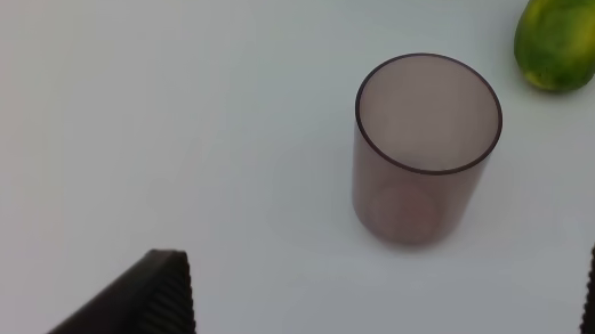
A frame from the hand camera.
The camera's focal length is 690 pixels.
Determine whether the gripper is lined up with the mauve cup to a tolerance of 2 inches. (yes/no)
No
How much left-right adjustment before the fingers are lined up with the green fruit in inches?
From here, 4.8 inches right.
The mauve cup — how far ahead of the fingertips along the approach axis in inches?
9.3 inches along the approach axis.
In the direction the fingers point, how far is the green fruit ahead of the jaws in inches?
12.2 inches forward.
